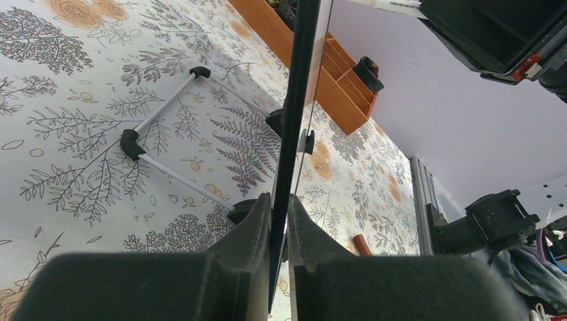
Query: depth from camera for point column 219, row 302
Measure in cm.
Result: 3.3 centimeters.
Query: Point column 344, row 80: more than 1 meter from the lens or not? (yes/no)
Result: No.
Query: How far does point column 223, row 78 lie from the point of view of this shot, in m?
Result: 0.376 meters.
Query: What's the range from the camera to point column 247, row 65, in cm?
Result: 44.0 centimeters.
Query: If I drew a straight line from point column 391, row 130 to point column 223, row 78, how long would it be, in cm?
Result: 57.6 centimeters.
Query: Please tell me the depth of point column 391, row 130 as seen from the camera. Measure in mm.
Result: 808 millimeters.
